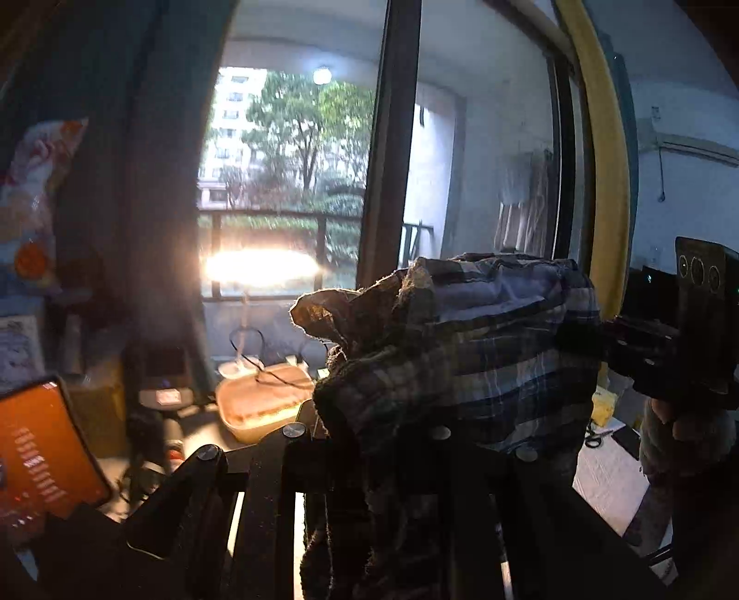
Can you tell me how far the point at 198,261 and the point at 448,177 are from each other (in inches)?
85.33

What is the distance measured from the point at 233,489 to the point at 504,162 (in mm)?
2110

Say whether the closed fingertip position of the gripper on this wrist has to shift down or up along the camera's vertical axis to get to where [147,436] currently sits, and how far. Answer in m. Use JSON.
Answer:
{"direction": "down", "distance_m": 0.152}

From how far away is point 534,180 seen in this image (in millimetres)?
1396

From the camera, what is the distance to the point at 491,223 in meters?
1.871

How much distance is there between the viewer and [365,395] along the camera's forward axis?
0.265 feet

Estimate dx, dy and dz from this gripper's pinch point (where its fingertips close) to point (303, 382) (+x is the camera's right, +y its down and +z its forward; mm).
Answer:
(-105, 92, 316)

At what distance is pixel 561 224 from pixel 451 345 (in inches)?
43.68

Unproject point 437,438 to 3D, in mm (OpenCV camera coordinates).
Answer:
(20, 39, 75)

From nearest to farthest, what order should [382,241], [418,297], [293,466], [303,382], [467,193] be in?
[293,466]
[418,297]
[303,382]
[382,241]
[467,193]

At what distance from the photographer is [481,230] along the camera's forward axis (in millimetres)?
1984

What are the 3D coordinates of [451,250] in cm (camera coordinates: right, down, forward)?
(69.7, -45.3, 226.8)

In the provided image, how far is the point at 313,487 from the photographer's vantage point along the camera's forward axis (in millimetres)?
65

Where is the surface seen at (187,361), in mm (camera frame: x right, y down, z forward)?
(-273, 86, 365)

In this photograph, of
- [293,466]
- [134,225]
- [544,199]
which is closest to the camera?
[293,466]

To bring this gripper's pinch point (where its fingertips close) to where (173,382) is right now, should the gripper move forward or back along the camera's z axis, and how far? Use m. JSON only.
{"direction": "forward", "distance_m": 0.199}

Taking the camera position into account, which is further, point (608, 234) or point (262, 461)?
point (608, 234)

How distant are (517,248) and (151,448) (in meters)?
1.986

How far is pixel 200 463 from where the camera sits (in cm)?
6.2

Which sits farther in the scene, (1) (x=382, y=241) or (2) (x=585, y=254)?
(2) (x=585, y=254)

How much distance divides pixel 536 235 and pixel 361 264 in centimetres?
137.0

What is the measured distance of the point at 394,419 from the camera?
8.3 centimetres

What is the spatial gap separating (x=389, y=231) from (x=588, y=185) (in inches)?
30.39

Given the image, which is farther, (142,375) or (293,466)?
(142,375)

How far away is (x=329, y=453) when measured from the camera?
0.073m

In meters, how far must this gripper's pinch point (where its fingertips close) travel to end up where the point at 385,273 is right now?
0.483

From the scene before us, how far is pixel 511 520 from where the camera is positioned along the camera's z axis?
48mm
